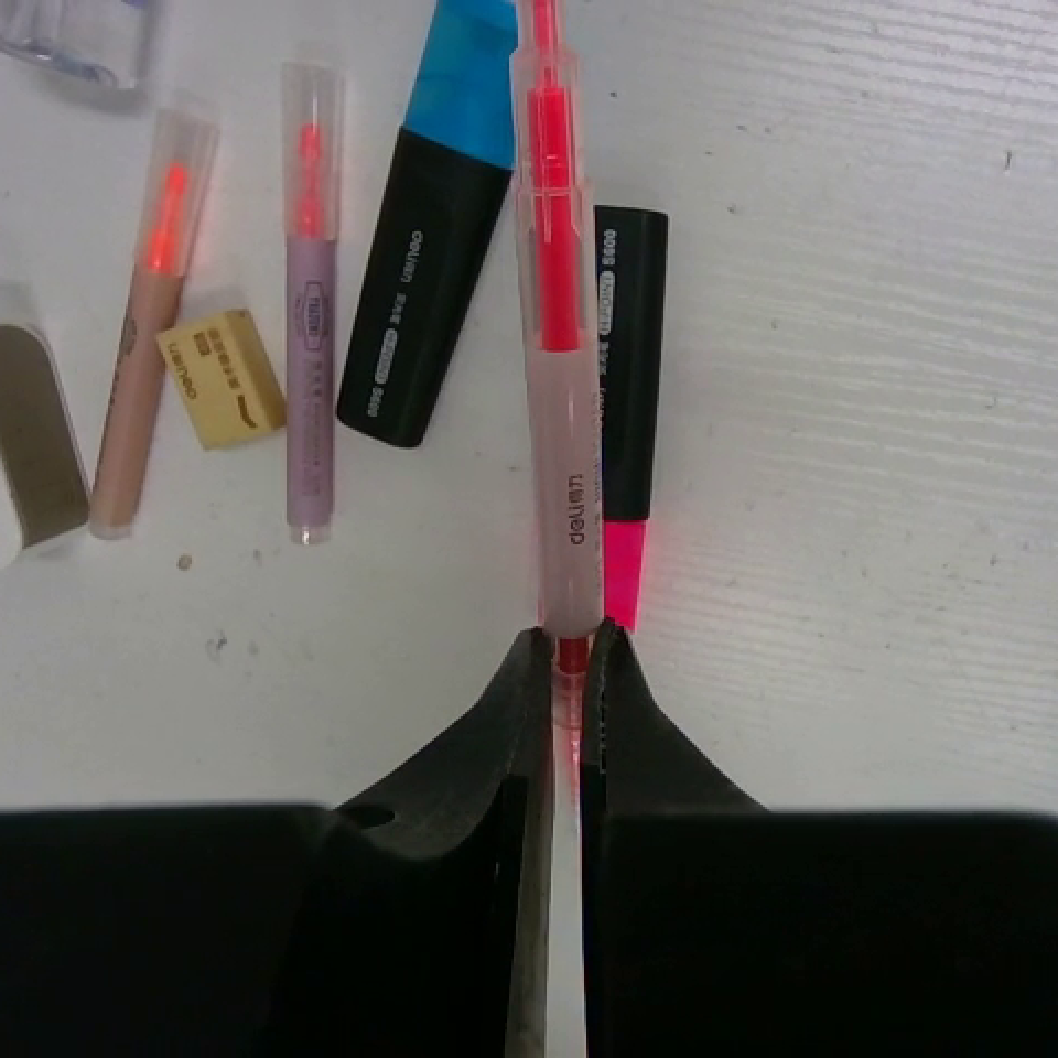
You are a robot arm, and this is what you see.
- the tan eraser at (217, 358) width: 0.9 inches
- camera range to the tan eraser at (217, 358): 8.7 inches
